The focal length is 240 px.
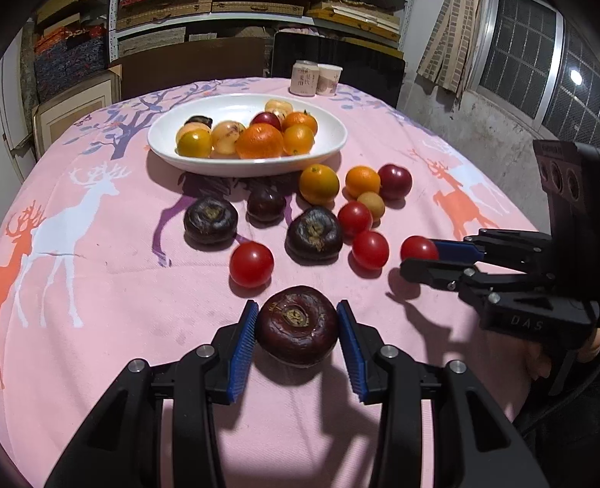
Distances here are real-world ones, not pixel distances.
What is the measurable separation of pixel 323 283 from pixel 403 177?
0.149 m

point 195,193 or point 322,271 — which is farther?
point 195,193

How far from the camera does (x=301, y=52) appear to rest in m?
1.055

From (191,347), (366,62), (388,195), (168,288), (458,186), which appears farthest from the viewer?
(366,62)

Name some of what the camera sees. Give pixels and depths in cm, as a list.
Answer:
- white oval bowl [162,138]: 24.0 cm

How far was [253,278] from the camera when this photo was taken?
0.471 feet

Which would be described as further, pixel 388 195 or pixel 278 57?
pixel 278 57

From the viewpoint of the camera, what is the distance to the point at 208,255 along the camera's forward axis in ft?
0.550

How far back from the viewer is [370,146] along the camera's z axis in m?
0.337

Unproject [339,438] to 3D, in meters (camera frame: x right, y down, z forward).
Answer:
(0.022, 0.107, 0.096)

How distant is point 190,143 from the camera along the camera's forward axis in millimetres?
201

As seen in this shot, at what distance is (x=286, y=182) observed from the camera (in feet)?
0.777

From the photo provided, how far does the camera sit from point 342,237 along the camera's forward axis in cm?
17.7

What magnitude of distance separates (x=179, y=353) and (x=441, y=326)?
0.184 m

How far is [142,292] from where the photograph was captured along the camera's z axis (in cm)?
13.6

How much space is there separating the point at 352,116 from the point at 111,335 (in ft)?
1.690

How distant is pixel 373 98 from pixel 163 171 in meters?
0.600

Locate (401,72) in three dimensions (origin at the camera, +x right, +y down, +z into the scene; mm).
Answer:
(767, -1292, 1309)
